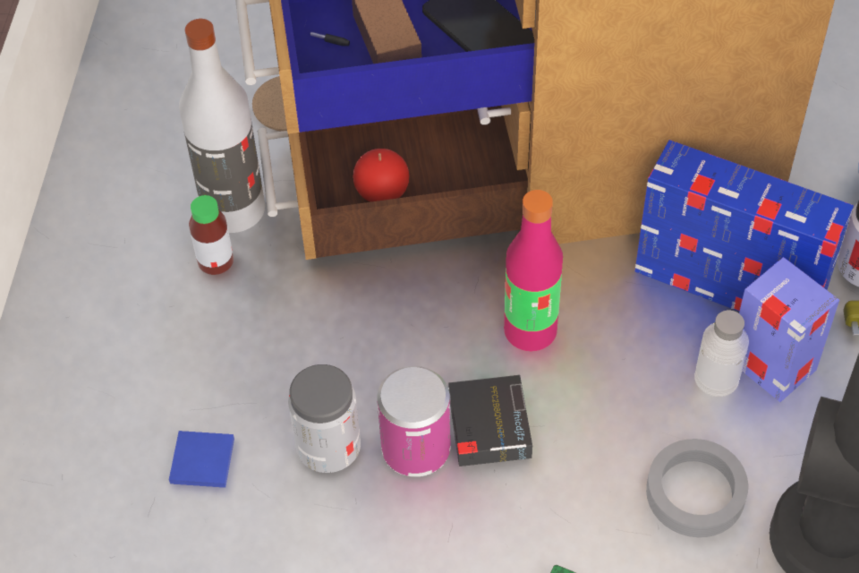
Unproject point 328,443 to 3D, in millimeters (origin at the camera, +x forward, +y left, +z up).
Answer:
(1659, 104, -162)

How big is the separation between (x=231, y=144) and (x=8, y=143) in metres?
0.26

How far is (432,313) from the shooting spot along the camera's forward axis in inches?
72.08

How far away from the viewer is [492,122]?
1.98 meters

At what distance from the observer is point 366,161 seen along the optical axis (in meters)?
1.87

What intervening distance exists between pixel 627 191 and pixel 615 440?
29.0 cm

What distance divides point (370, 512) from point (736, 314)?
436mm

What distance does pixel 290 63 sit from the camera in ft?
5.36

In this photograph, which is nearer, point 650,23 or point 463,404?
point 650,23

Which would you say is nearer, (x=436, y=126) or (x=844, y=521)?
(x=844, y=521)

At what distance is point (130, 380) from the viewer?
1.79 metres

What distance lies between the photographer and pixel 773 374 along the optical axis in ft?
5.68

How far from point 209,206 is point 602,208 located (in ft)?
1.46

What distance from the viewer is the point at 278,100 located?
201.8 centimetres

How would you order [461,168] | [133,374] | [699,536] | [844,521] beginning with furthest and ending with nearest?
[461,168]
[133,374]
[699,536]
[844,521]

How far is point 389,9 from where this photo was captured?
1.73 meters

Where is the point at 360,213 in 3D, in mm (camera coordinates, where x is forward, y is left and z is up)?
(1811, 78, 82)
